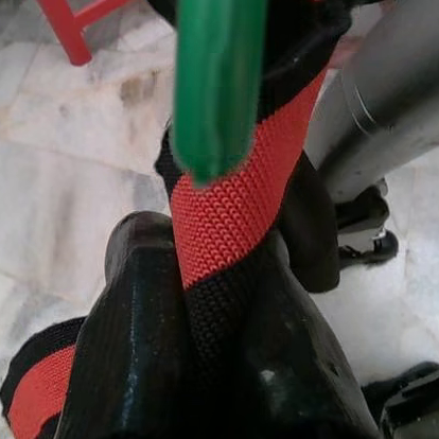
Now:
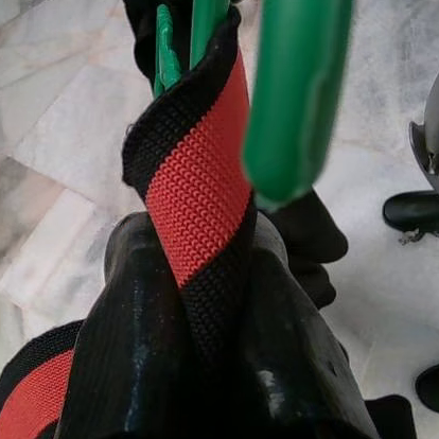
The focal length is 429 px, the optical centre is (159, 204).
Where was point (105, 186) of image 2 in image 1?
[24, 260]
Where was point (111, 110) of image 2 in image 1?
[25, 183]
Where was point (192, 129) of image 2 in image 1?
moved
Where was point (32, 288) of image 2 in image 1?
out of view
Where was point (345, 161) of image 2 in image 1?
hidden
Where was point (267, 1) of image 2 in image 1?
moved
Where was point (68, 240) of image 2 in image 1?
out of view
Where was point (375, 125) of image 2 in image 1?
hidden
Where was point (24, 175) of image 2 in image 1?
out of view
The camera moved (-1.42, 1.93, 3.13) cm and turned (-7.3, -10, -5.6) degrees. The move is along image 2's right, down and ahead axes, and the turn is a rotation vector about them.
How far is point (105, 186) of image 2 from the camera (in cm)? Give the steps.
Same point in image 1: (24, 260)
Lens distortion: small
Corrected for the turn = (24, 260) rotated by (7.3, 10, 5.6) degrees = (101, 195)
Shift in y = 195 − 186 = 9 px, too small to triangulate
Depth ≈ 101.4 cm
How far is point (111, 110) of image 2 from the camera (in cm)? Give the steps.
Same point in image 1: (25, 183)
Lens distortion: small
Corrected for the turn = (25, 183) rotated by (7.3, 10, 5.6) degrees = (107, 120)
Shift in y = 120 − 110 = 10 px
Pixels from centre = 120 − 204 = -84 px
Depth = (focal length × move down − pixels from centre × move ahead) ÷ shift = (429 × 1.93 − (-84) × 3.13) ÷ 10 = (827.97 − (-262.92)) ÷ 10 = 1090.89 ÷ 10 = 109.1 cm
